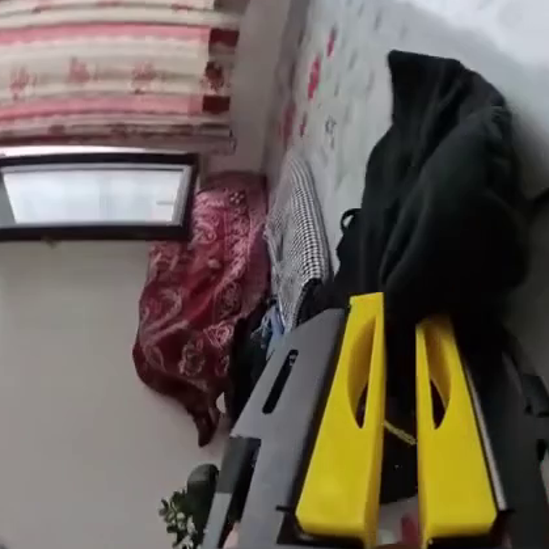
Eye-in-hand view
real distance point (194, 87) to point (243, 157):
0.5 m.
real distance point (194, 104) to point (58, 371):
1.6 m.
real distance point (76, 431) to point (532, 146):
2.1 m.
